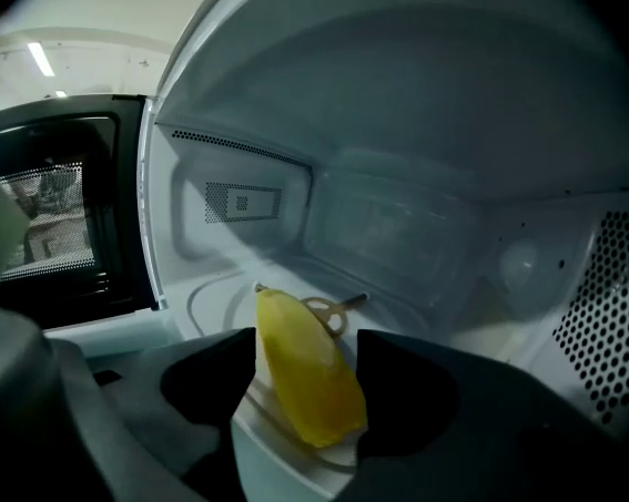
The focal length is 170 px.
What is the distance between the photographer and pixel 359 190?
268mm

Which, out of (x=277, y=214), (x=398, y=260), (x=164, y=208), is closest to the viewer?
(x=164, y=208)

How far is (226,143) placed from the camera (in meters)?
0.16

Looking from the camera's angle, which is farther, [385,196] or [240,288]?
[385,196]

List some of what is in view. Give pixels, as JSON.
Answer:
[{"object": "corn", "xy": [303, 374]}]

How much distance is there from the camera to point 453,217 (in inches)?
7.53

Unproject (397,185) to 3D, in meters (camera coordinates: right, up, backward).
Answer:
(0.126, 0.097, -0.229)

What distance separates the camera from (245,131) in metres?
0.15

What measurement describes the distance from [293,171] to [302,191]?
0.05 metres

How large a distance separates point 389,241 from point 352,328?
14.2cm

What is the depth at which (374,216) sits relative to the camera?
0.26 metres

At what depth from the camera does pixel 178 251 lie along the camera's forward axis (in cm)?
16.0

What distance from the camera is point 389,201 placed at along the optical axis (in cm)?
24.2

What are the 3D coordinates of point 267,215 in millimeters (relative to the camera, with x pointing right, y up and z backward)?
(-80, 61, -277)

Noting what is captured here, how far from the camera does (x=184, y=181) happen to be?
14.1cm

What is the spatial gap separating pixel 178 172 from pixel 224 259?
12.9 centimetres

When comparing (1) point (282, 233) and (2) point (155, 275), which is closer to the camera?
(2) point (155, 275)

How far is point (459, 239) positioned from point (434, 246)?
3.6cm
